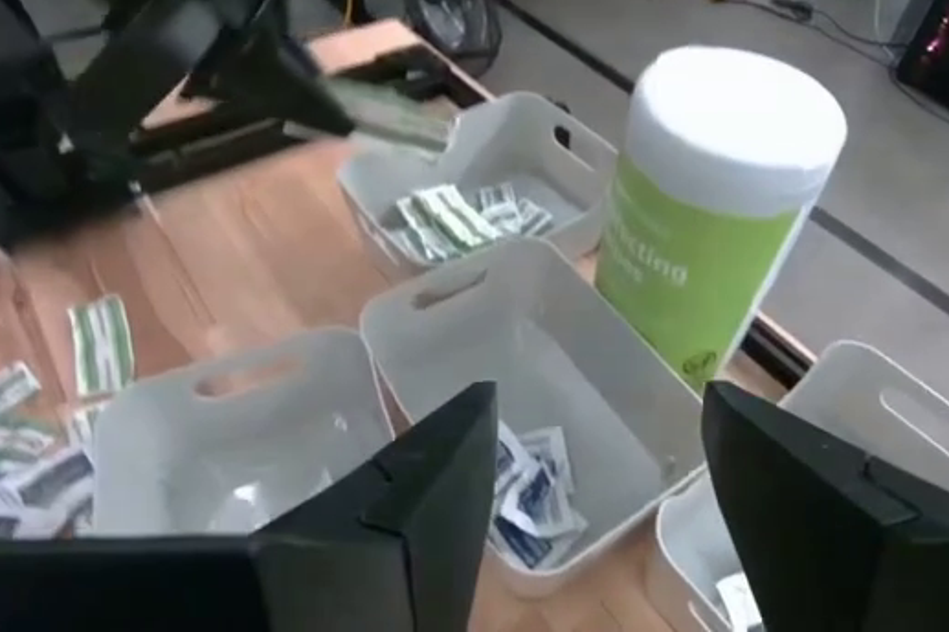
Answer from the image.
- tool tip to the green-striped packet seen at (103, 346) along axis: 280 millimeters.
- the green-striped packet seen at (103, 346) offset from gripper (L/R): 328 millimeters left.
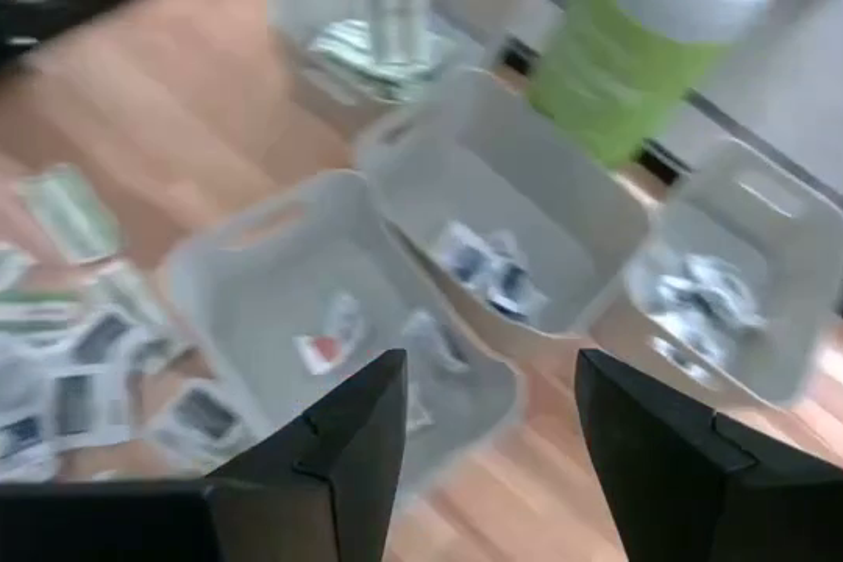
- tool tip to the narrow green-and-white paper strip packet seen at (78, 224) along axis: 255 millimeters.
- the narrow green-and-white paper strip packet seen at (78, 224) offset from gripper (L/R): 280 millimeters left.
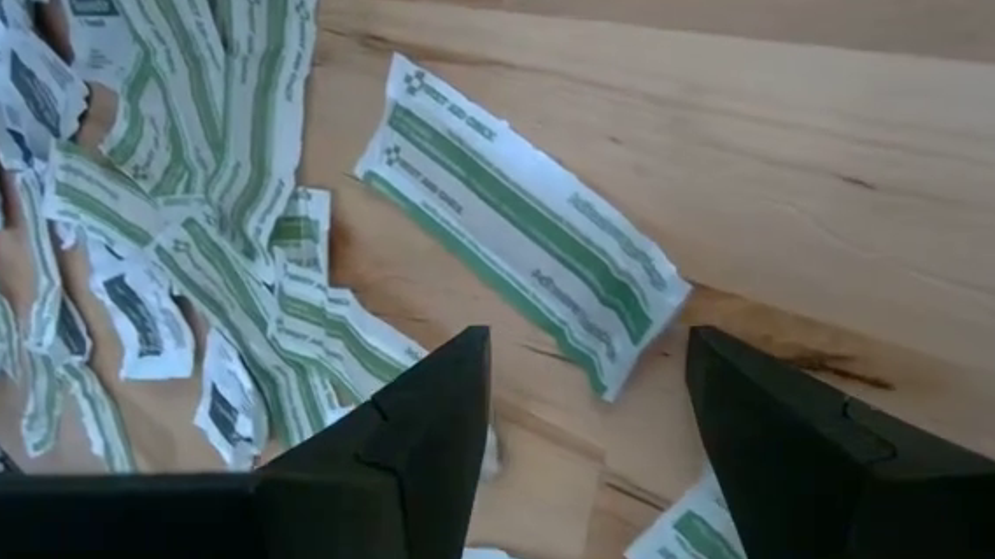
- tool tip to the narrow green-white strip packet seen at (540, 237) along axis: 12 millimeters.
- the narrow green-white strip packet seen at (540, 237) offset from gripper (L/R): 12 millimeters left.
